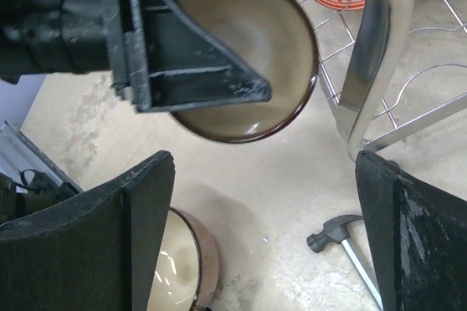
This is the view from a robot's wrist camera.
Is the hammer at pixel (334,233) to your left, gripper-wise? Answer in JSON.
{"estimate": false}
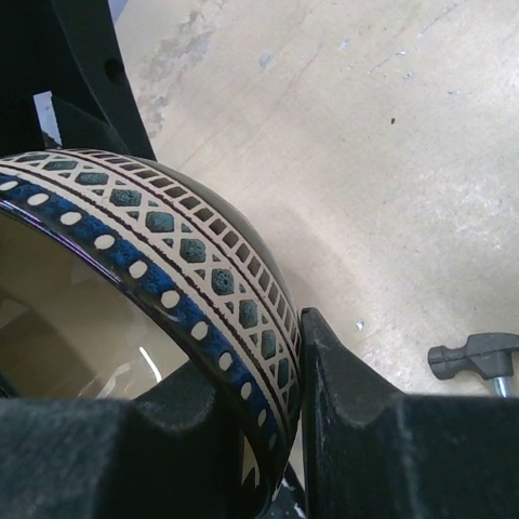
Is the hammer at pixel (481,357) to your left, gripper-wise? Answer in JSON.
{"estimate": false}
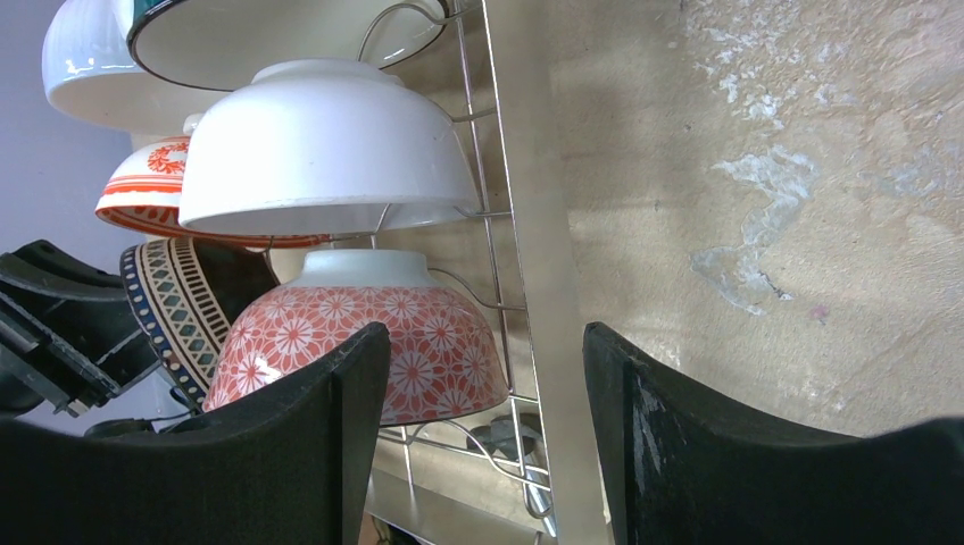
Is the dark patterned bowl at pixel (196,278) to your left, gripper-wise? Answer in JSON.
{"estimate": true}
